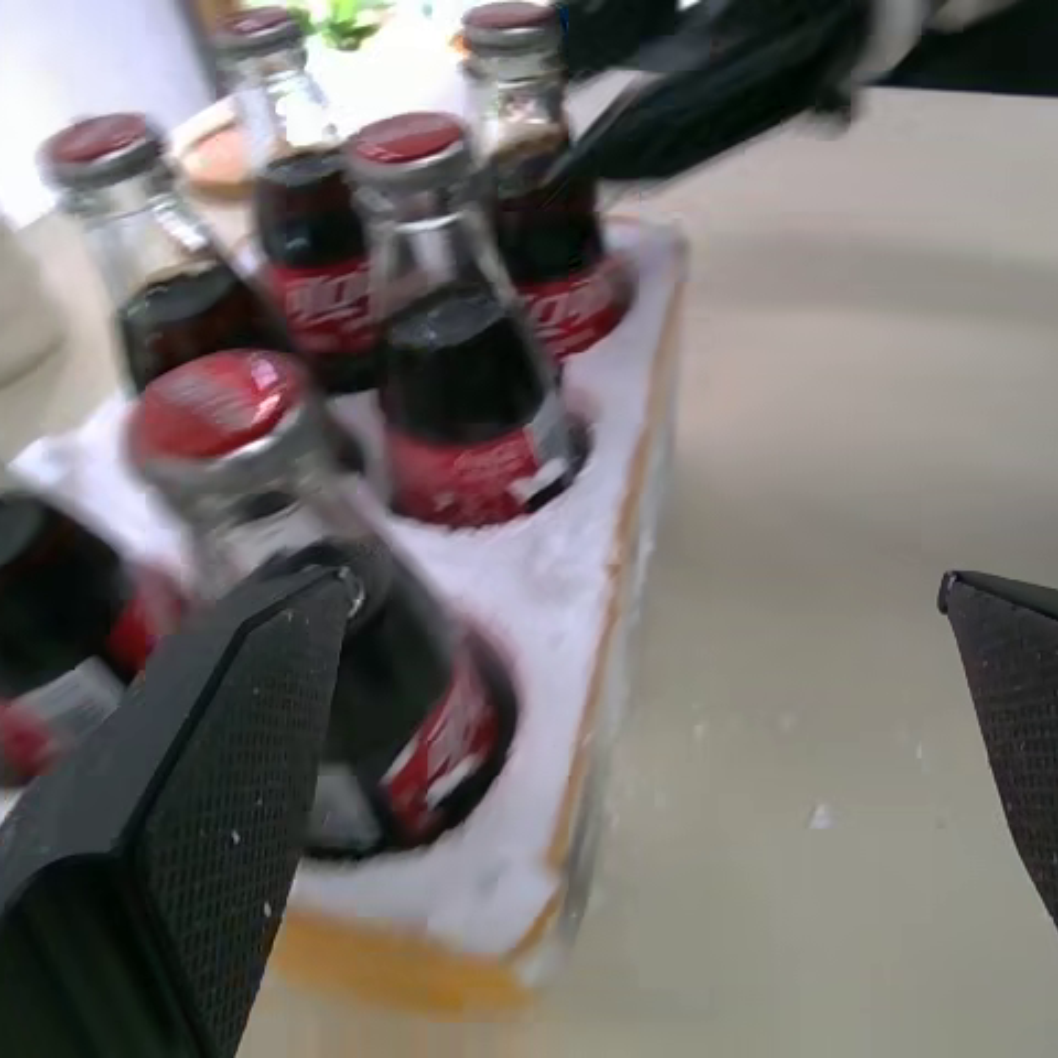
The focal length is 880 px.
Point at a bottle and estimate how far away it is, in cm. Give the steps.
Position in the image: (483, 446)
Edge pixels: (429, 113), (497, 521)
Apparent size = √((497 - 429)² + (521 - 113)²) = 414 px
Physical size ≈ 9.9 cm
Depth = focal length · physical size / apparent size = 880 · 9.9 / 414 = 21.0 cm
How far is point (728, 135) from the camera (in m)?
0.225
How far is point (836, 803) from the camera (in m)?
0.258
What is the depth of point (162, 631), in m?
0.202
